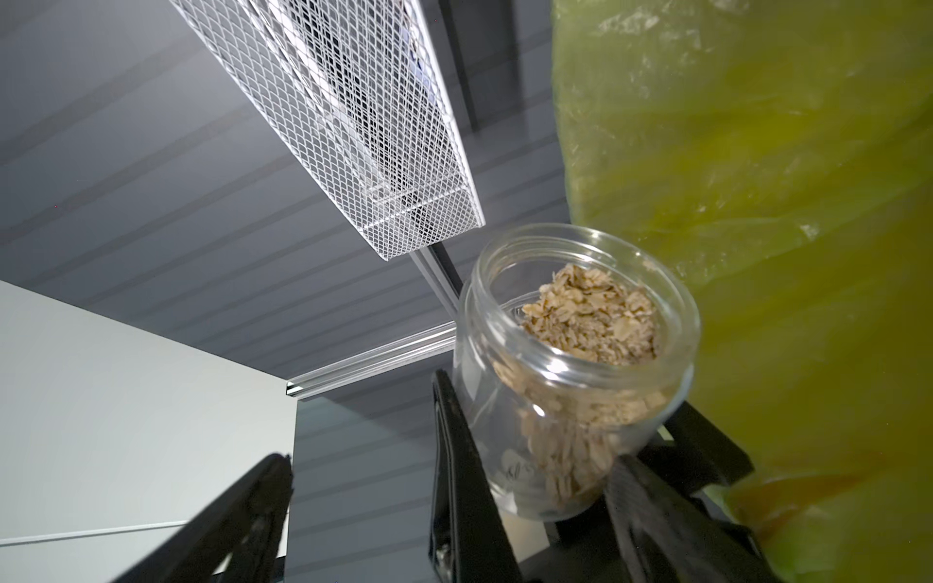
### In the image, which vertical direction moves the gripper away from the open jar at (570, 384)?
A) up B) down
B

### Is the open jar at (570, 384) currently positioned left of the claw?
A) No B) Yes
A

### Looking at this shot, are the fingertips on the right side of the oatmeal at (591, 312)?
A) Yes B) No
B

